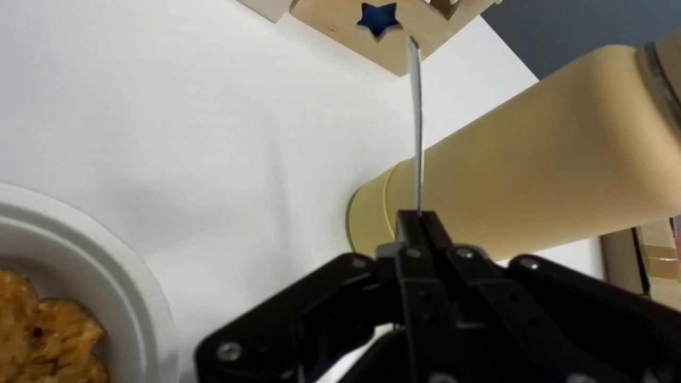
Distance (point (653, 164), point (137, 329)) (inches)	9
Distance (point (368, 365), point (448, 169)) (inches)	7
Distance (point (335, 113), point (412, 251)) (inches)	10
point (137, 329) vs point (448, 169) farther	point (448, 169)
lens-to-point (368, 365) distance (inches)	3
